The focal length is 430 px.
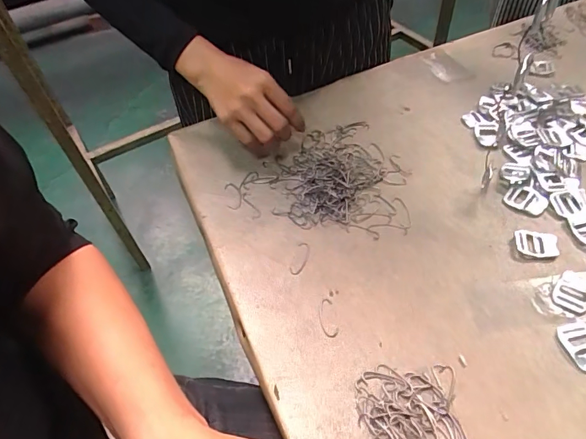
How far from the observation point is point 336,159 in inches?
19.71

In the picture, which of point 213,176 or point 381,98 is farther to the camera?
point 381,98

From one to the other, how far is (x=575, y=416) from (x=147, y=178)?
1.65 metres

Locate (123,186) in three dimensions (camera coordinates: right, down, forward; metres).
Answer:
(-0.665, -0.130, 1.678)

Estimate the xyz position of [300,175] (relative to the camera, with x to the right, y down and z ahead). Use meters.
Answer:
(0.008, -0.051, 0.489)

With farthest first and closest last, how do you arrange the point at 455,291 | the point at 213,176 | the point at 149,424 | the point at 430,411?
the point at 213,176
the point at 455,291
the point at 430,411
the point at 149,424

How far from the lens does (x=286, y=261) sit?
419mm

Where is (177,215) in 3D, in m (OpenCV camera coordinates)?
(-0.431, -0.013, 1.601)

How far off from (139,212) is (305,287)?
1368 millimetres

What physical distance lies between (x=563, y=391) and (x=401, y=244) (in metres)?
0.17

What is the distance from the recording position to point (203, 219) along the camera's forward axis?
1.527 ft

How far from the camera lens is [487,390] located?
332mm

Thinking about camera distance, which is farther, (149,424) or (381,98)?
(381,98)

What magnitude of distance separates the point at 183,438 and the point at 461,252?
0.31m

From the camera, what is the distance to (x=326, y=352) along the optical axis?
0.36m

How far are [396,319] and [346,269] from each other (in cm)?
6.4

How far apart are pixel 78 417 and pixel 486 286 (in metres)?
0.35

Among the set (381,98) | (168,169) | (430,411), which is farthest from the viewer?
(168,169)

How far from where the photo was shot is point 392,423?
317mm

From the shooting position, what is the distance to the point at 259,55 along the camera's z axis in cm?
52.6

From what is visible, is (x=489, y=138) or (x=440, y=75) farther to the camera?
(x=440, y=75)

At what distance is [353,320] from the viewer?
37.7cm

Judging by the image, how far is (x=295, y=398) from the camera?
1.105ft
